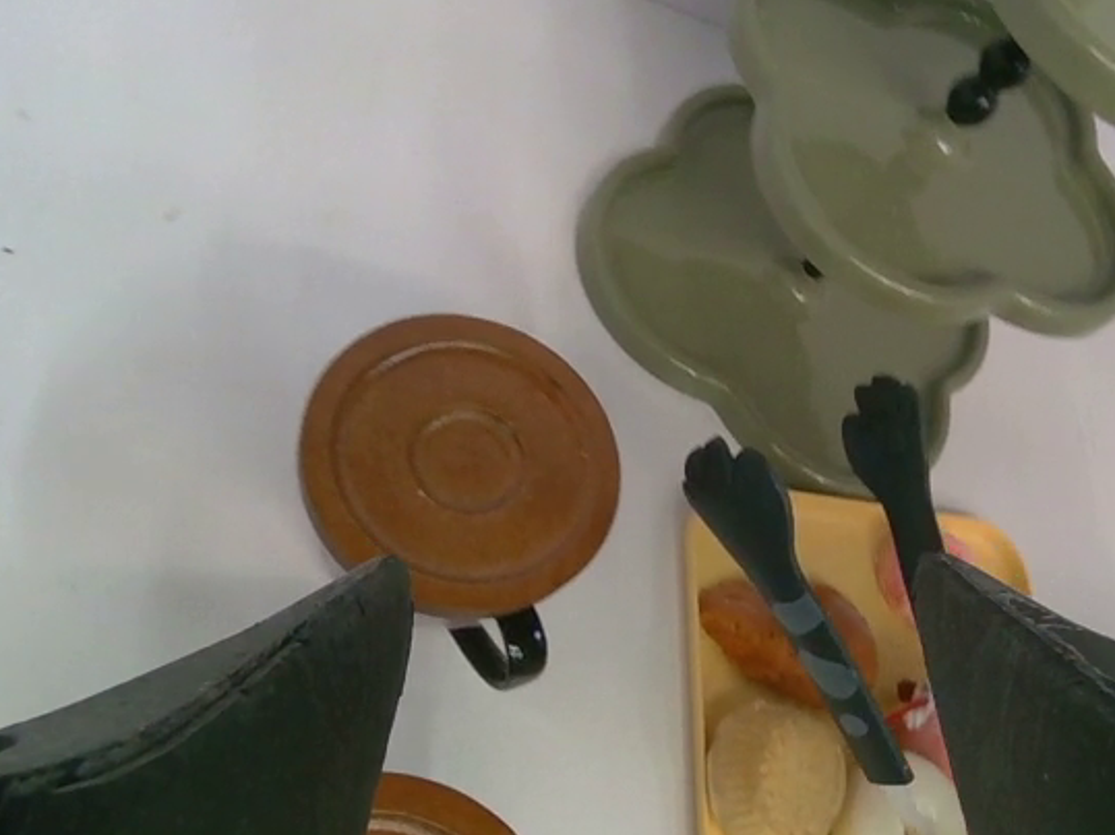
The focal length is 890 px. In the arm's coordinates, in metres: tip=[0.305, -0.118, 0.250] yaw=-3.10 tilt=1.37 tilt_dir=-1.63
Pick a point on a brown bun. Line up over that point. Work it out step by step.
Brown bun: pixel (737, 623)
Spot straight below the gripper: (396, 766)
Gap right in the image: about 0.143 m
Gap up in the image: about 0.070 m
Image right, in the arm's axes = (cos(yaw), sin(yaw)) = (cos(-3.10), sin(-3.10)) = (-0.999, -0.042)
Image up, in the arm's axes = (-sin(yaw), cos(yaw)) = (0.042, -0.999)
Move = gap right * image right + gap up * image up = 0.143 * (-0.999, -0.042) + 0.070 * (0.042, -0.999) = (-0.140, -0.076) m
Target = tip + move = (0.305, -0.118) + (-0.140, -0.076) = (0.165, -0.194) m
Distance to move = sqrt((-0.140)^2 + (-0.076)^2) = 0.159 m
Already lined up (within 0.02 m)? 0.159 >= 0.02, so no
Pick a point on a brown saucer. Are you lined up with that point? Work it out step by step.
Brown saucer: pixel (458, 437)
Spot straight below the gripper: (396, 766)
Gap right in the image: about -0.009 m, ignoring height (the point only appears right of the landing spot because of the viewpoint)
Gap up in the image: about 0.096 m
Image right, in the arm's axes = (cos(yaw), sin(yaw)) = (cos(-3.10), sin(-3.10)) = (-0.999, -0.042)
Image up, in the arm's axes = (-sin(yaw), cos(yaw)) = (0.042, -0.999)
Move = gap right * image right + gap up * image up = -0.009 * (-0.999, -0.042) + 0.096 * (0.042, -0.999) = (0.013, -0.096) m
Target = tip + move = (0.305, -0.118) + (0.013, -0.096) = (0.318, -0.214) m
Distance to move = sqrt(0.013^2 + (-0.096)^2) = 0.097 m
Lined up (within 0.02 m)? 0.097 >= 0.02, so no
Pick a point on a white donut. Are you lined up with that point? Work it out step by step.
White donut: pixel (890, 813)
Spot straight below the gripper: (396, 766)
Gap right in the image: about 0.207 m
Gap up in the image: about -0.014 m
Image right, in the arm's axes = (cos(yaw), sin(yaw)) = (cos(-3.10), sin(-3.10)) = (-0.999, -0.042)
Image up, in the arm's axes = (-sin(yaw), cos(yaw)) = (0.042, -0.999)
Move = gap right * image right + gap up * image up = 0.207 * (-0.999, -0.042) + (-0.014) * (0.042, -0.999) = (-0.207, 0.005) m
Target = tip + move = (0.305, -0.118) + (-0.207, 0.005) = (0.098, -0.113) m
Distance to move = sqrt((-0.207)^2 + 0.005^2) = 0.207 m
Lined up (within 0.02 m)? 0.207 >= 0.02, so no
